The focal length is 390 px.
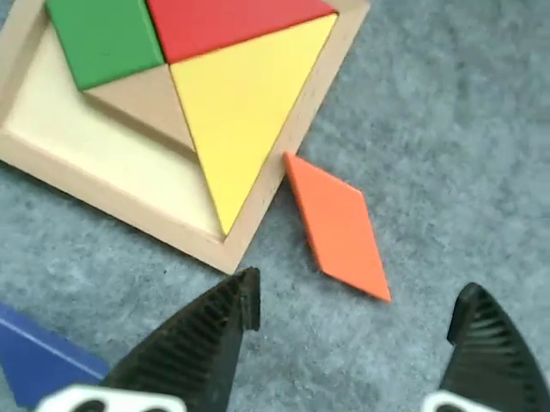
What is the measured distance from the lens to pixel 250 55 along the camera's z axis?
0.151 m

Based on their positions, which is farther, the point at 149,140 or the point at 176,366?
the point at 149,140

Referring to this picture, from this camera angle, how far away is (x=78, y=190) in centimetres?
15.4

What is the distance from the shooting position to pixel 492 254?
16.9 centimetres

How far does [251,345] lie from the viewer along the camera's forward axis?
16.7 cm

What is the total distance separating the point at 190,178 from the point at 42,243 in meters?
0.067

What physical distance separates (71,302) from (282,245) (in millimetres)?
92

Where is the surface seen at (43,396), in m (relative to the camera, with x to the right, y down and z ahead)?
(-0.098, 0.077, 0.157)

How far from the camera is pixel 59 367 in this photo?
15.6 cm

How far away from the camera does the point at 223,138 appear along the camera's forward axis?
15.3cm

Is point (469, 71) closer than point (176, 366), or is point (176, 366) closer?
point (176, 366)

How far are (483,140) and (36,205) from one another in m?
0.189

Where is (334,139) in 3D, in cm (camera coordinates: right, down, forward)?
(2.1, -2.8, 16.4)

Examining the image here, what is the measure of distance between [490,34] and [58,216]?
0.641 feet

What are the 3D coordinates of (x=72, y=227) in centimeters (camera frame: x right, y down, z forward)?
(-8.8, 0.9, 16.2)

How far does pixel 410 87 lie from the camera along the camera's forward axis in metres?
0.163

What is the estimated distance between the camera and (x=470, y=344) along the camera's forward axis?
0.089 m

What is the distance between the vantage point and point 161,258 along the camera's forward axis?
0.538 ft

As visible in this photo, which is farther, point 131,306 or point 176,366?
point 131,306

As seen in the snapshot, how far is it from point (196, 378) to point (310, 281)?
9.1 cm

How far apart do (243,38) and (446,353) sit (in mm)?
157
